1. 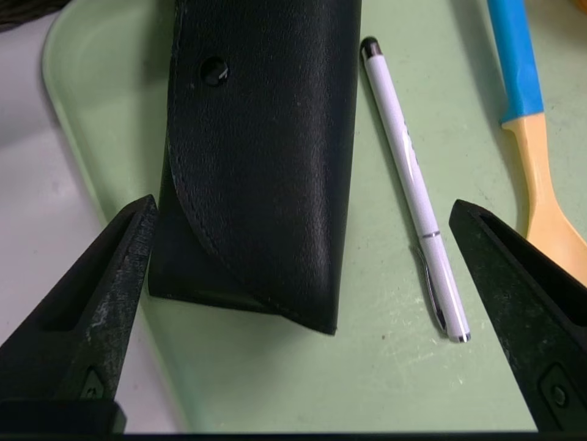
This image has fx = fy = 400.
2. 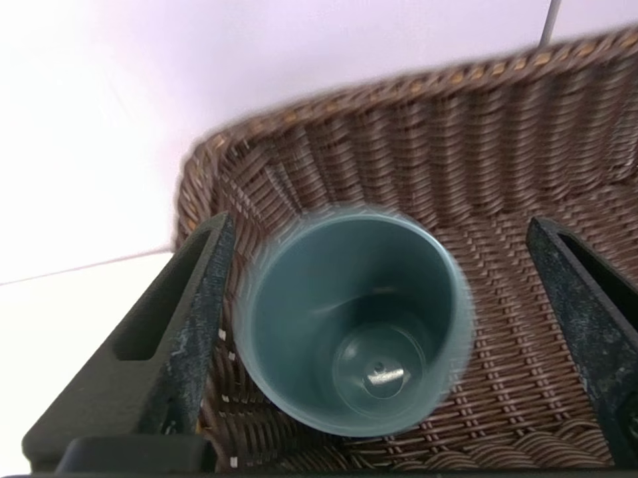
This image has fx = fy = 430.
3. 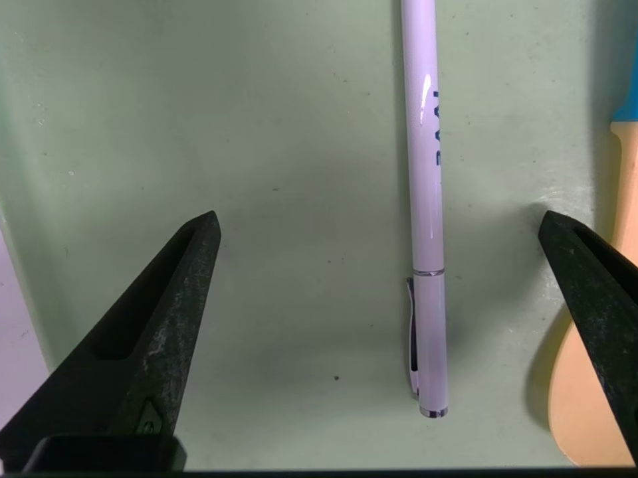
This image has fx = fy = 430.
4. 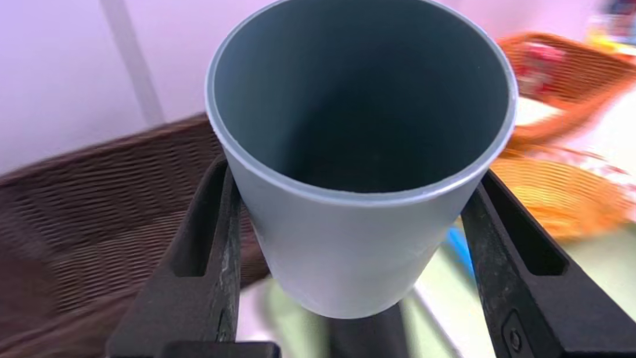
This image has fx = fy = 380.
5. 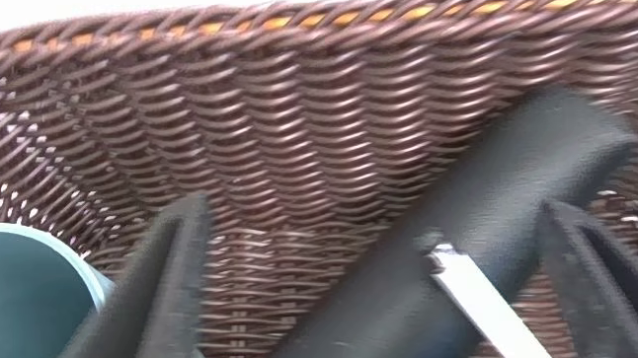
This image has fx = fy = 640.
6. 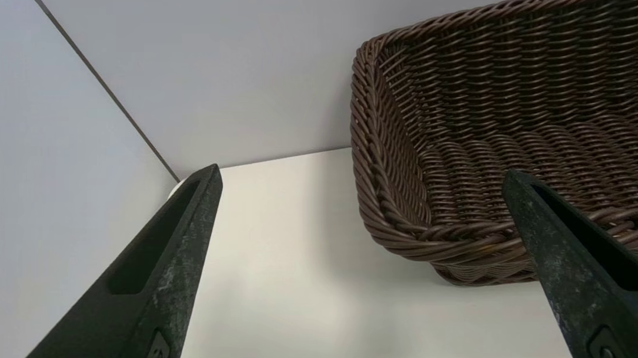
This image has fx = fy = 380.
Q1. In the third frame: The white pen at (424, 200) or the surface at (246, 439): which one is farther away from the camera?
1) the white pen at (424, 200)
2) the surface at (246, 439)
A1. 2

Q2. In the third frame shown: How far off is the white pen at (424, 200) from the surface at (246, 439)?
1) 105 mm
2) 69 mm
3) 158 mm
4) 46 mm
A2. 1

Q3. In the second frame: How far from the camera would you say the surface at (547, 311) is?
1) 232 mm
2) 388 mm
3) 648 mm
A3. 1

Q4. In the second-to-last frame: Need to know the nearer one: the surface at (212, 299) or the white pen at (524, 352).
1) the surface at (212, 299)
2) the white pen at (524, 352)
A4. 2

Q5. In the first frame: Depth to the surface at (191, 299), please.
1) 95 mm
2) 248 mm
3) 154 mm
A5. 3

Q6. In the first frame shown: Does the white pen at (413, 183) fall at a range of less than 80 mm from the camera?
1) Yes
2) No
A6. 2

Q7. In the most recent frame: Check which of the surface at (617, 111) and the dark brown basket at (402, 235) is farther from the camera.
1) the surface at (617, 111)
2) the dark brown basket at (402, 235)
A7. 1

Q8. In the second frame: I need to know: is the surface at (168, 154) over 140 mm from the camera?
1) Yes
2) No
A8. 1

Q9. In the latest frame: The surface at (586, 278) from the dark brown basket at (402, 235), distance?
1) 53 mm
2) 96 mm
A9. 2

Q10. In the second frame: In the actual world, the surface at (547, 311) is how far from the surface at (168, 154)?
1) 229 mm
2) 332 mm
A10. 1

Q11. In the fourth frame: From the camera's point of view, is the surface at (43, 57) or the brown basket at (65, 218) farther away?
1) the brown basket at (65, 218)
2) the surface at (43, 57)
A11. 1

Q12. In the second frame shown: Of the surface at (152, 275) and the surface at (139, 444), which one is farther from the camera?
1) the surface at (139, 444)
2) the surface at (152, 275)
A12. 2

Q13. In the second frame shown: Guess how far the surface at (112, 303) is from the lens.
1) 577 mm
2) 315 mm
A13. 2

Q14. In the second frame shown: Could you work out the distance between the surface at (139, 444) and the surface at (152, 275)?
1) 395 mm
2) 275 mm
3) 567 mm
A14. 2

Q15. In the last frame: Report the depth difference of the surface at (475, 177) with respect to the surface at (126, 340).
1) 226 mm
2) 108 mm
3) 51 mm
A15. 1

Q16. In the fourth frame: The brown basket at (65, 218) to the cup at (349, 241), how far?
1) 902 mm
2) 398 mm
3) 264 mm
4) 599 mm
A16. 2

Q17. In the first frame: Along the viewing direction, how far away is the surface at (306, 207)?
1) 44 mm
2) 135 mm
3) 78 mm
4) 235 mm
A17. 2

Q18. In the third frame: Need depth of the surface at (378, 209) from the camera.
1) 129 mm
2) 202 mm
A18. 1

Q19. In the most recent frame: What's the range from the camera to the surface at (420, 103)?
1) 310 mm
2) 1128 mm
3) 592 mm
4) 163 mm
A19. 1

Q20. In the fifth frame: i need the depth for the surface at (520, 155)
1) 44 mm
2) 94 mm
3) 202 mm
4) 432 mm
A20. 3

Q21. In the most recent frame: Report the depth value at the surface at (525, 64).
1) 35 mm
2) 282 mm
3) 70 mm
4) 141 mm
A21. 2

